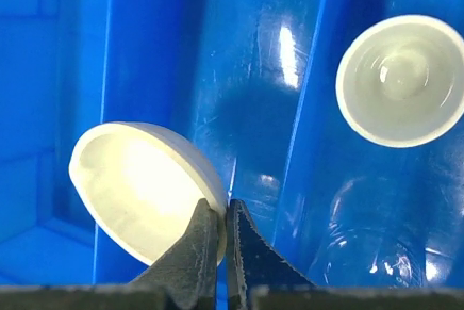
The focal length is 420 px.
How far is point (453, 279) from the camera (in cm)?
19.1
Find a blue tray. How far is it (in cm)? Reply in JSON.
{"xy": [200, 15], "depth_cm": 20.7}
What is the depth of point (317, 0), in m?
0.186
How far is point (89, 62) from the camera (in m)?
0.240
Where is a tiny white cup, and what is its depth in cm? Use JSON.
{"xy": [406, 75], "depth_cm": 17.2}
